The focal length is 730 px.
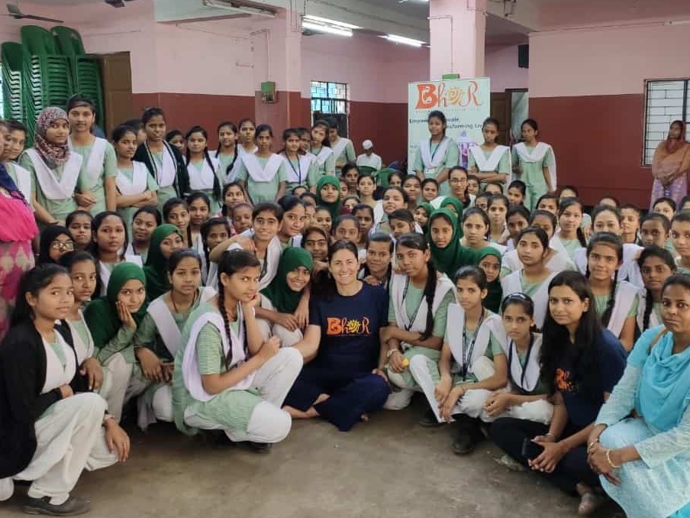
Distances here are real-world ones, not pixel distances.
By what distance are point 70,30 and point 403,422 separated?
950 centimetres

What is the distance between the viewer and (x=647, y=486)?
8.39ft

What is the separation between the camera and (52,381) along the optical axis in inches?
117

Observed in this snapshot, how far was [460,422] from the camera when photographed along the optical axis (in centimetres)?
367

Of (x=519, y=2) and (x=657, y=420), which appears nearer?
(x=657, y=420)

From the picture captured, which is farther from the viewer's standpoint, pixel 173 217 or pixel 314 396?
pixel 173 217

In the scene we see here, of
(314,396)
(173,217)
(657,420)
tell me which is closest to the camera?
(657,420)

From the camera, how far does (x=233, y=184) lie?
5.60m

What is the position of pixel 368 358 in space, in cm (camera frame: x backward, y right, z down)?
(-410, 13, 56)

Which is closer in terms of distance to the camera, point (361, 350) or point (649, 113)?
point (361, 350)

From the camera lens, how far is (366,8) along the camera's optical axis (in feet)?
38.7

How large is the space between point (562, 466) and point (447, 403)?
716 millimetres

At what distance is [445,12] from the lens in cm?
889

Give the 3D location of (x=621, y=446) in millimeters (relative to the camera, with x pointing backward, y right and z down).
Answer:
(-2677, 1028, 696)

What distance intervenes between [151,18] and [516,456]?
365 inches

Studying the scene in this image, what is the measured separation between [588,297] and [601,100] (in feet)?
28.4

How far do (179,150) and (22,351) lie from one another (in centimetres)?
348

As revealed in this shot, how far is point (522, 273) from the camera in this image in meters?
4.01

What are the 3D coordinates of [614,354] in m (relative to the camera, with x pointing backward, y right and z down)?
(-3.06, 1.14, 0.40)

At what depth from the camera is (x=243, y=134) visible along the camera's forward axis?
251 inches

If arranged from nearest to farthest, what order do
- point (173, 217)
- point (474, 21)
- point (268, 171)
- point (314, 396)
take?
point (314, 396) < point (173, 217) < point (268, 171) < point (474, 21)

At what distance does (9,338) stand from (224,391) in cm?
97

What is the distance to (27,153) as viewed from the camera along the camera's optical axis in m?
4.36
